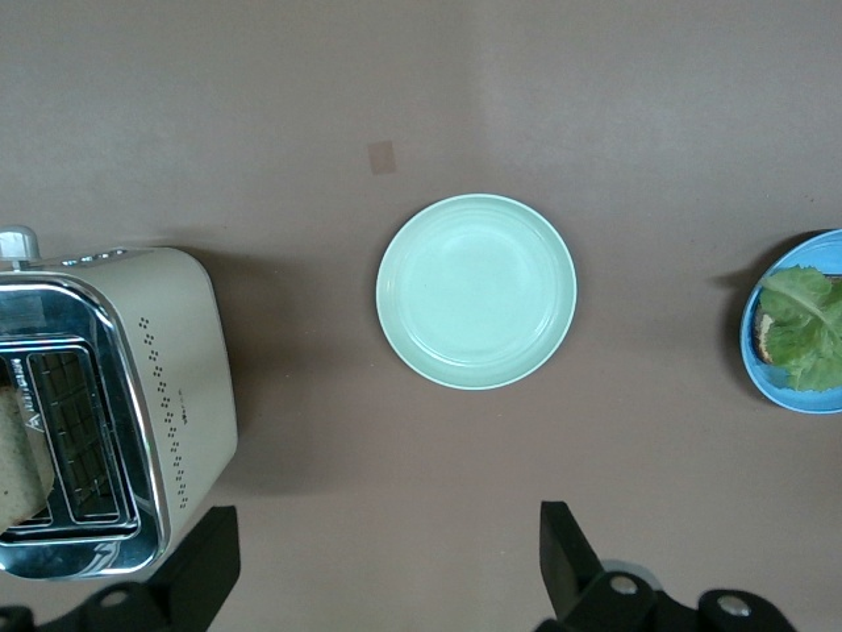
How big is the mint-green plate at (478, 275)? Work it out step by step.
Actual size ~ 19.9 cm
Opposite edges: (376, 292), (575, 292)
Apparent size = 575 - 376 = 199 px
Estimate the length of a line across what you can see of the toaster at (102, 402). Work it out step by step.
Actual size ~ 18.7 cm
Opposite edges: (20, 402), (233, 402)
Apparent size = 233 - 20 = 213 px
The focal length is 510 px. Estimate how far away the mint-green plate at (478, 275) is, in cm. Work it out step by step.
Depth = focal length * actual size / apparent size = 510 * 19.9 / 199 = 51.0 cm
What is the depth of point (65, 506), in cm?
39.4
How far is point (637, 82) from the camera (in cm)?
47.7
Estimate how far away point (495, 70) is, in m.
0.474
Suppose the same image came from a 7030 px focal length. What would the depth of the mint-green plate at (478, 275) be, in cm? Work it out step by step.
Depth = focal length * actual size / apparent size = 7030 * 19.9 / 199 = 703.0 cm
